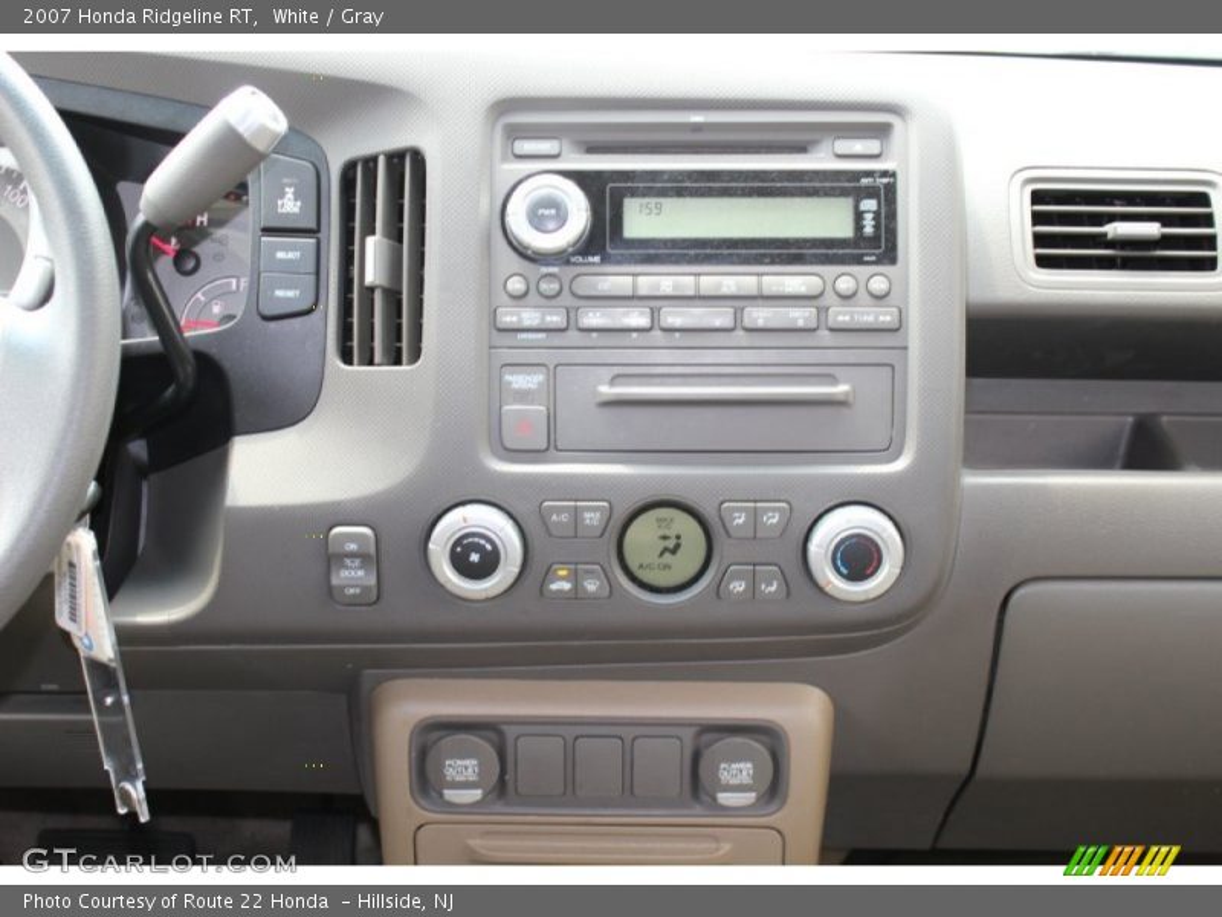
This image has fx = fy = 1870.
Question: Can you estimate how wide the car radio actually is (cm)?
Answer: 22.1

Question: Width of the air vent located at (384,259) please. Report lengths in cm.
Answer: 4.3

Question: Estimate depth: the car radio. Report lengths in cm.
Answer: 99.5

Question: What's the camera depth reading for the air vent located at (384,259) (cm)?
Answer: 100.0

